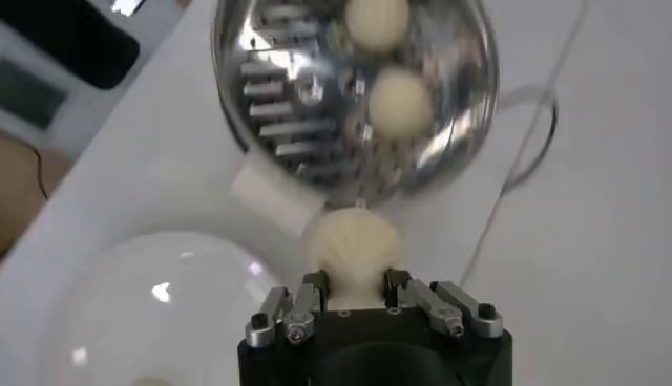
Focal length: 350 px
What is the range offset of the spot at (71, 46) behind the spot at (151, 317)? No need to be exact.
36 cm
What is the Euclidean distance between the spot at (258, 99) and the spot at (151, 317)? No need to be exact.
33 cm
Of the spot at (43, 241) and the spot at (78, 45), which is a longer way from the camera?
the spot at (78, 45)
As seen in the photo, which lies farther from the camera: the spot at (524, 125) or the spot at (285, 194)?
the spot at (524, 125)
Compute the depth of the spot at (258, 99) in camera coordinates. No need to be exact.
38 cm
Report the point-to-point distance between the spot at (71, 46) and the spot at (524, 125). No need to be exact.
104 cm
